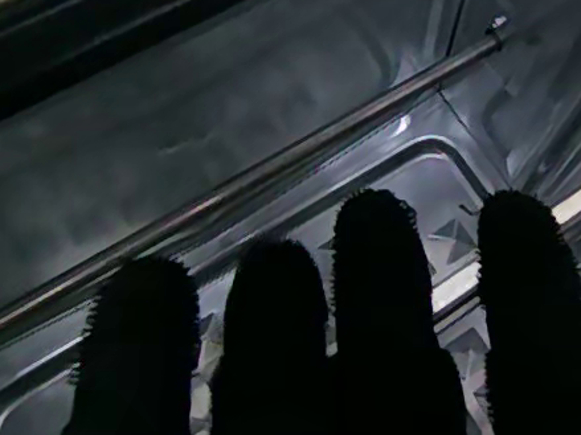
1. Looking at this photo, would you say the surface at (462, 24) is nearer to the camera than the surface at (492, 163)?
yes
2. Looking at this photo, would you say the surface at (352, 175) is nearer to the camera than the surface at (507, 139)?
no
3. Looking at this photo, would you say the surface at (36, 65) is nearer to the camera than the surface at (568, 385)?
no
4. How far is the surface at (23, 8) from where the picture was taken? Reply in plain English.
Somewhere near 13.8 cm.
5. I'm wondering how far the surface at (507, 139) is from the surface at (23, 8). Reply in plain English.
18.5 cm or so.
